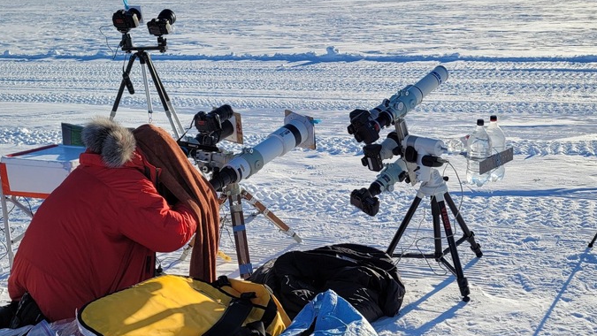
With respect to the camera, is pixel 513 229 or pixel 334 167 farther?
pixel 334 167

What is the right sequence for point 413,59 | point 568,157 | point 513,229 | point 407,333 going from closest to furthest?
point 407,333
point 513,229
point 568,157
point 413,59

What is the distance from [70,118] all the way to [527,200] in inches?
291

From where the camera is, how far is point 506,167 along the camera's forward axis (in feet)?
23.3

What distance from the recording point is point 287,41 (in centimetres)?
2006

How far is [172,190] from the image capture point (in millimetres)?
4131

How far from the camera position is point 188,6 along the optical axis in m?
39.3

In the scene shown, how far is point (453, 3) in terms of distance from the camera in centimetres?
3297

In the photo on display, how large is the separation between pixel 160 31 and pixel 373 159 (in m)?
3.82

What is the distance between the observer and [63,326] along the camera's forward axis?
3.81 meters

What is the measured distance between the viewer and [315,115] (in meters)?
10.3

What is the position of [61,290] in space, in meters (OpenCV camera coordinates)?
(-1.25, 0.65, 3.86)

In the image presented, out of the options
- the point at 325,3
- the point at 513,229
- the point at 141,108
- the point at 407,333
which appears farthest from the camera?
the point at 325,3

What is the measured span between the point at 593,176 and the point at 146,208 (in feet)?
15.3

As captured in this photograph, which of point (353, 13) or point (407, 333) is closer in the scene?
point (407, 333)

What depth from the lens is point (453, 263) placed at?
4.57 metres

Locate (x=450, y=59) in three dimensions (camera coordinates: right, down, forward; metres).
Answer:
(3.18, -2.27, 14.39)

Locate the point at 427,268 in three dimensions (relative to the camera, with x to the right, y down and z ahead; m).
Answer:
(0.96, 0.74, 5.07)

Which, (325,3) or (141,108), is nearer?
(141,108)

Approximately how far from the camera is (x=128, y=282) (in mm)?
4005

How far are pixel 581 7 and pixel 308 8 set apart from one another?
13.2 meters

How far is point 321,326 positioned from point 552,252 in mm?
2502

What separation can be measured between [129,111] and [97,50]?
871cm
